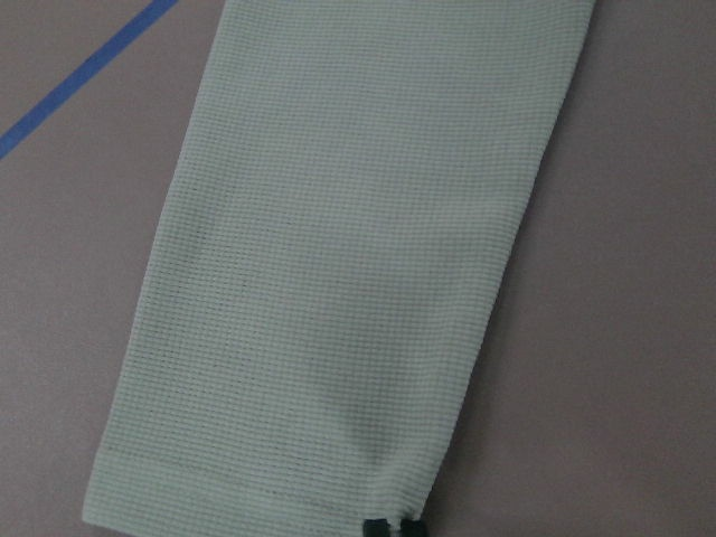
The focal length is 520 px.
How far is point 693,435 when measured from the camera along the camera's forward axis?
152 millimetres

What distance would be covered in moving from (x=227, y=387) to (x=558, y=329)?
0.11 metres

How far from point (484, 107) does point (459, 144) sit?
0.054ft

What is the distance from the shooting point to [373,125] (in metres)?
0.19

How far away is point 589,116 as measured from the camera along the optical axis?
18.0 cm

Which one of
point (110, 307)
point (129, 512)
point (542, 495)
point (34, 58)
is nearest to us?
point (542, 495)

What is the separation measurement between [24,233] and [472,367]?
0.615 ft

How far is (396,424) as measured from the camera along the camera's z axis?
0.17 meters

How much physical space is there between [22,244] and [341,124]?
0.460 feet

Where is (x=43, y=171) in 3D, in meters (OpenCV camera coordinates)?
(-0.134, -0.042, 0.220)

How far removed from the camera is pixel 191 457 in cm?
17.9

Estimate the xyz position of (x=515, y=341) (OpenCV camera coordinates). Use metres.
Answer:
(0.050, 0.023, 0.168)

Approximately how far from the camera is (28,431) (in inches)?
7.63

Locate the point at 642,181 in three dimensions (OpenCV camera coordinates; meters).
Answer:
(0.094, -0.030, 0.171)

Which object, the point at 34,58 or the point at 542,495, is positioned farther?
the point at 34,58

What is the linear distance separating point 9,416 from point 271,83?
6.43 inches

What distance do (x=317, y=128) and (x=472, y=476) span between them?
134mm

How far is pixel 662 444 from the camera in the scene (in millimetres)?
153

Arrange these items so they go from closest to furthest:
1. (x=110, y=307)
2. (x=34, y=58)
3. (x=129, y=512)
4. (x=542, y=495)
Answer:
(x=542, y=495)
(x=129, y=512)
(x=110, y=307)
(x=34, y=58)

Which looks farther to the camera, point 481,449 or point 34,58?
point 34,58

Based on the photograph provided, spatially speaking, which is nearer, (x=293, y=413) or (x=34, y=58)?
(x=293, y=413)

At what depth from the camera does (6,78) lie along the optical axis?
0.24m

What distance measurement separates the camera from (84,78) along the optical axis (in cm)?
22.8
